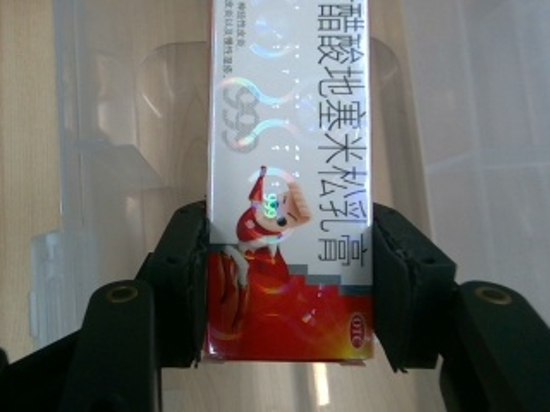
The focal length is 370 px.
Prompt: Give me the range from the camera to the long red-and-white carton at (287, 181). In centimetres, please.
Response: The scene depth at the long red-and-white carton at (287, 181) is 9.5 cm.

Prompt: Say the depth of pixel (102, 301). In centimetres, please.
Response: In this image, the depth of pixel (102, 301) is roughly 6.6 cm.

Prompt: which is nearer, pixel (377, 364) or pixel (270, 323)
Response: In the comparison between pixel (377, 364) and pixel (270, 323), the closer to the camera is pixel (270, 323).

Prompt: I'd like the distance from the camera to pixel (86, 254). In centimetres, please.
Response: Pixel (86, 254) has a depth from the camera of 21.1 cm.

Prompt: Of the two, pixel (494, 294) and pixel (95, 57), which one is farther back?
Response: In terms of distance to the camera, between pixel (494, 294) and pixel (95, 57) the larger belongs to pixel (95, 57).

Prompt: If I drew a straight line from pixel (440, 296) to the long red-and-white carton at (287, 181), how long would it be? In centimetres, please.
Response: The estimated distance from the long red-and-white carton at (287, 181) to pixel (440, 296) is 4.3 cm.

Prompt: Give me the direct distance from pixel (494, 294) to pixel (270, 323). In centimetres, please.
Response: The Euclidean distance from pixel (494, 294) to pixel (270, 323) measures 4.8 cm.

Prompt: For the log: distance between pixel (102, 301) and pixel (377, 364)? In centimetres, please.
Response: A string stretched from pixel (102, 301) to pixel (377, 364) would measure 20.3 cm.

